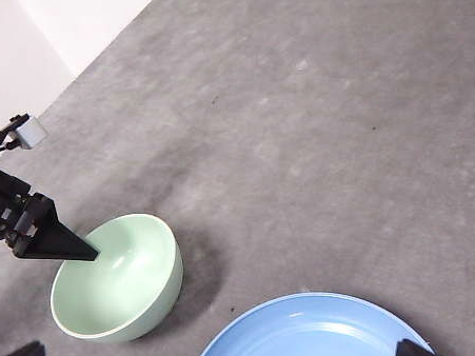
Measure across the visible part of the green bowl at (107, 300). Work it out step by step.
True span: about 13.4 cm
Edge pixels: (73, 335), (168, 228)
Span in pixels = sqrt((168 - 73)^2 + (335 - 228)^2) = 143 px
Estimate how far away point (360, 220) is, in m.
0.439
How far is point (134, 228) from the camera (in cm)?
50.6
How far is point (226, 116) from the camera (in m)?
0.617
